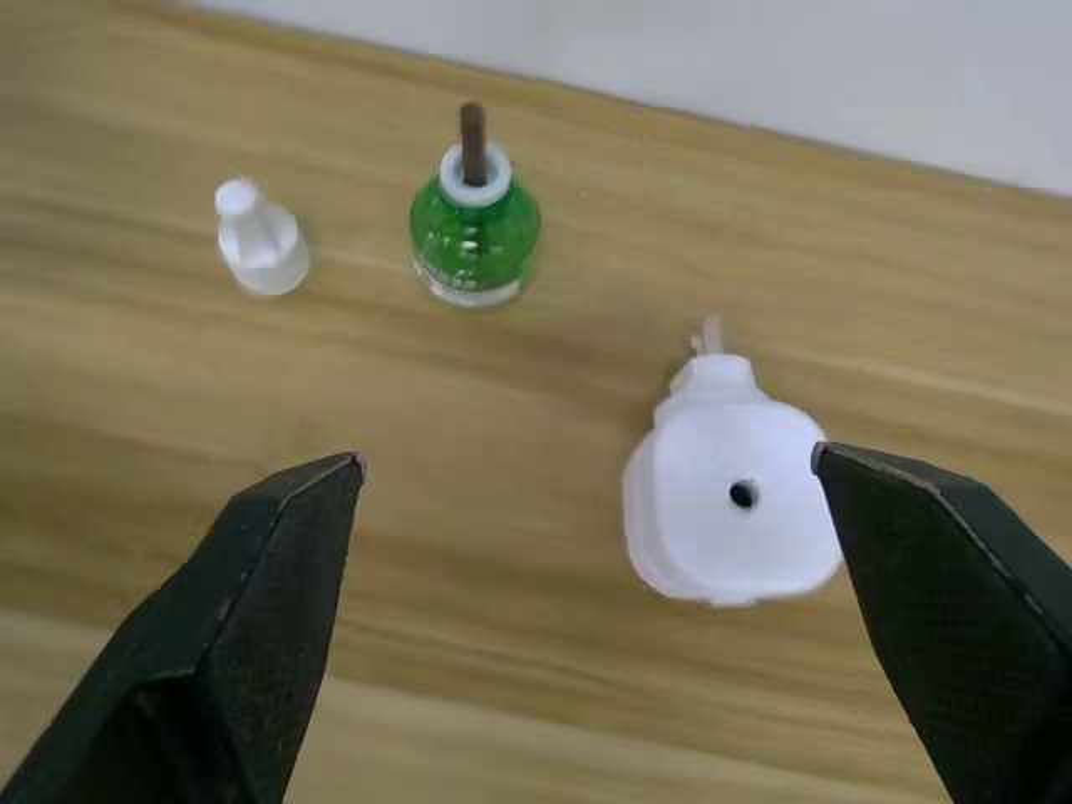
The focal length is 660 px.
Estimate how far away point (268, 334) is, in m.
0.223
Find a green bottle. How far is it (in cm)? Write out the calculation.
Position in the image: (474, 218)
Edge pixels: (414, 244), (517, 185)
Size in the image = √((517 - 414)² + (244 - 185)²) = 119 px
Real size ≈ 3.9 cm
Depth = focal length · real size / size in the image = 660 · 3.9 / 119 = 21.6 cm
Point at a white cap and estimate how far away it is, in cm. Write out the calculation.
Position in the image: (262, 247)
Edge pixels: (221, 252), (295, 221)
Size in the image = √((295 - 221)² + (252 - 221)²) = 80 px
Real size ≈ 2.5 cm
Depth = focal length · real size / size in the image = 660 · 2.5 / 80 = 20.6 cm
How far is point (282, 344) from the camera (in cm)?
22.3
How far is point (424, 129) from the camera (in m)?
0.247
